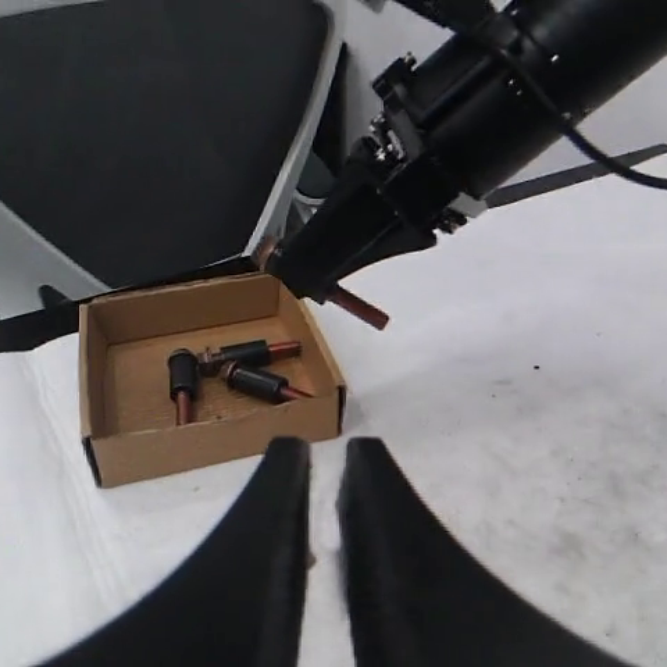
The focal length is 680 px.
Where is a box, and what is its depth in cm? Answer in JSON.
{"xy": [129, 330], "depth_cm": 52.4}
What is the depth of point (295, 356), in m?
0.50
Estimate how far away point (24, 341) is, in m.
0.54
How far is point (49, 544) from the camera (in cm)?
36.7
